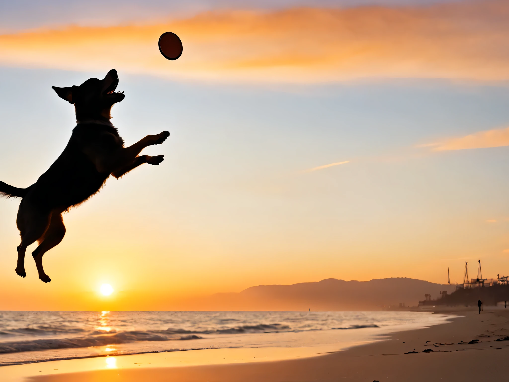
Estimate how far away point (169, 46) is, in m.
3.68
